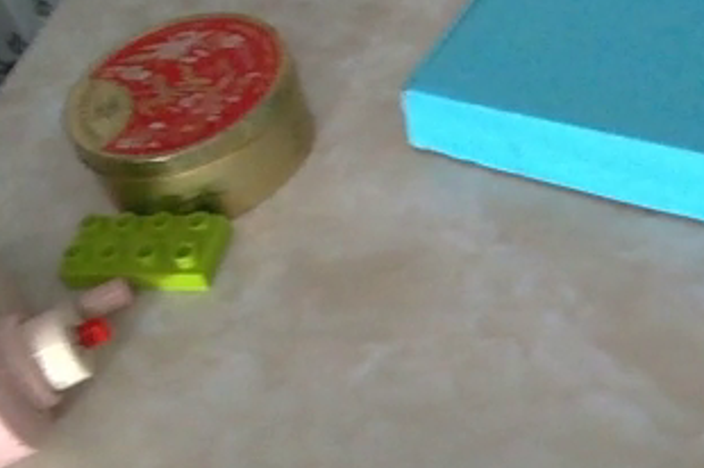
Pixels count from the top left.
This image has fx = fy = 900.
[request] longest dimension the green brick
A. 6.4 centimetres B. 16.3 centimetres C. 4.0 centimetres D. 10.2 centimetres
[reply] A
